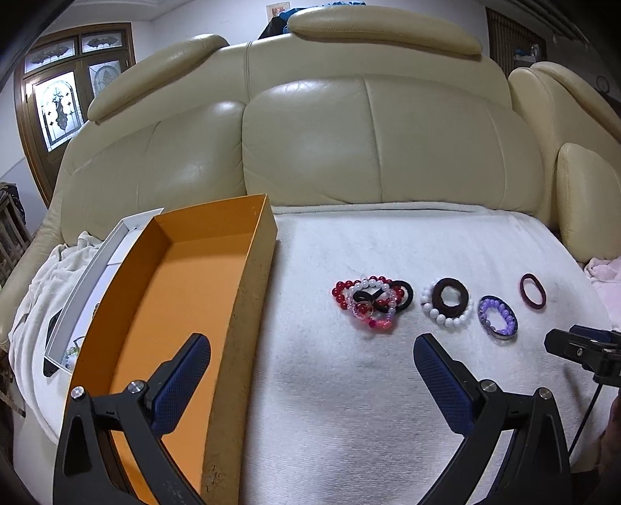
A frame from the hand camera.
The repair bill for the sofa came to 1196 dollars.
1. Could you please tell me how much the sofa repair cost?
1196 dollars
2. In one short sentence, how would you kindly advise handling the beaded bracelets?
Lift them gently without pulling hard, so the strings don't snap.
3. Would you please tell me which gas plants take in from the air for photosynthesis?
Carbon dioxide
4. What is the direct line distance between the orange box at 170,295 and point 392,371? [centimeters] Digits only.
27.4
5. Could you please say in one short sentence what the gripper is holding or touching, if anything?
The gripper does not appear to be holding anything.
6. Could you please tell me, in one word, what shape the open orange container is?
Rectangular
